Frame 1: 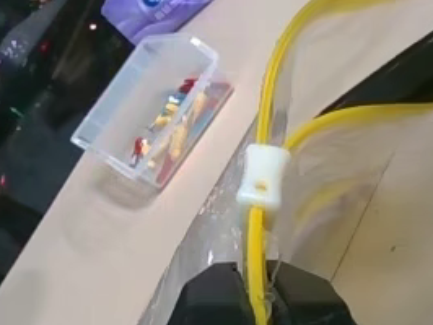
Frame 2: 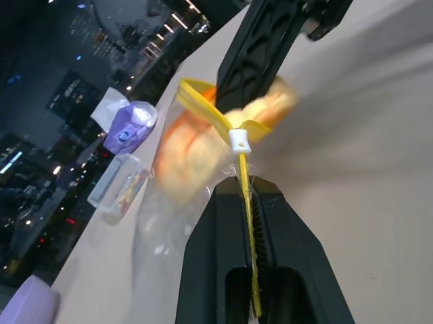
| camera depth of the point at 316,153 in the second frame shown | 18.8 cm |
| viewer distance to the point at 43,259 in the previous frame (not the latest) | 51.5 cm |
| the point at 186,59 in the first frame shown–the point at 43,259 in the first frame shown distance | 19.6 cm |
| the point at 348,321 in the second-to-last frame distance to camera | 7.4 cm |
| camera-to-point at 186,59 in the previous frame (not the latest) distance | 50.0 cm |
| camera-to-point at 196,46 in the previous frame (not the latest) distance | 47.3 cm |
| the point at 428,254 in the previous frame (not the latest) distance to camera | 22.0 cm |
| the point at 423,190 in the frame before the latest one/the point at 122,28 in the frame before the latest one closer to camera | the point at 423,190 in the frame before the latest one |
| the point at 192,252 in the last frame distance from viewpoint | 6.5 cm |
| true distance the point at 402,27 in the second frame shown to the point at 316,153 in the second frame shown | 11.3 cm |
